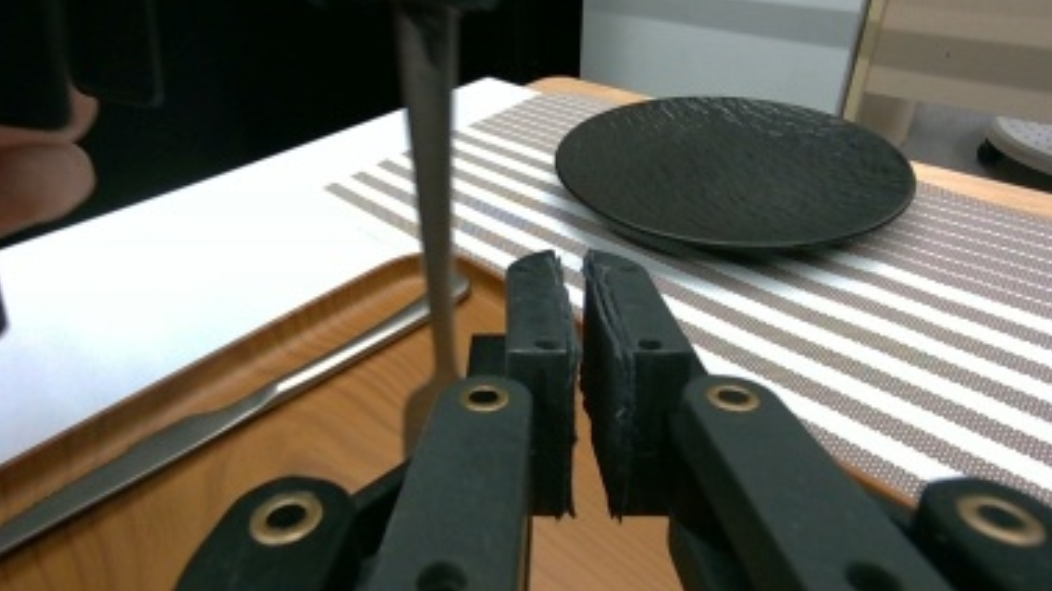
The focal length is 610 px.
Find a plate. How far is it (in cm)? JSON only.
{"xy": [717, 173], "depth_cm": 38.4}
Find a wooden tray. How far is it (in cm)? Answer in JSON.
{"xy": [334, 437], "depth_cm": 23.2}
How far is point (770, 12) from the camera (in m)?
1.331
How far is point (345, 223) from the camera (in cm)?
37.6
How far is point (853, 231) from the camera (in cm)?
29.1
